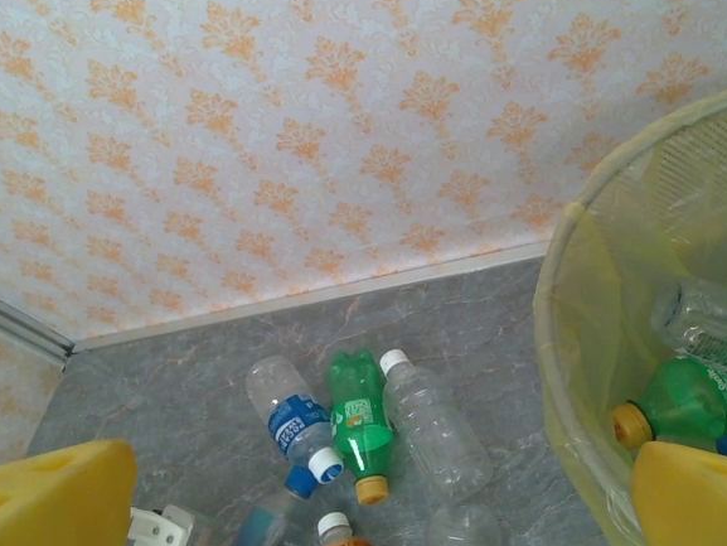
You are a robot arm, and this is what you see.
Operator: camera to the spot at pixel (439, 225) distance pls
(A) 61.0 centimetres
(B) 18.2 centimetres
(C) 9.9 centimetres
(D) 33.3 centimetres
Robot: A
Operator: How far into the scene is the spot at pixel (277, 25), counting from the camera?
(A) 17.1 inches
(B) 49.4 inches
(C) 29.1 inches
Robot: A
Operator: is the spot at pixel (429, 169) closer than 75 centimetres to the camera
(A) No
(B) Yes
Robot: B
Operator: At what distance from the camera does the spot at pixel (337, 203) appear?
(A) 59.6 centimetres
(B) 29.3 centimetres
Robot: A
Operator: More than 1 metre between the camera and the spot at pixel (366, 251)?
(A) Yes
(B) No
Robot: B
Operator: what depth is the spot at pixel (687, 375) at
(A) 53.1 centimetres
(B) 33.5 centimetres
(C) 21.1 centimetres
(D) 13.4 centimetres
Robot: B
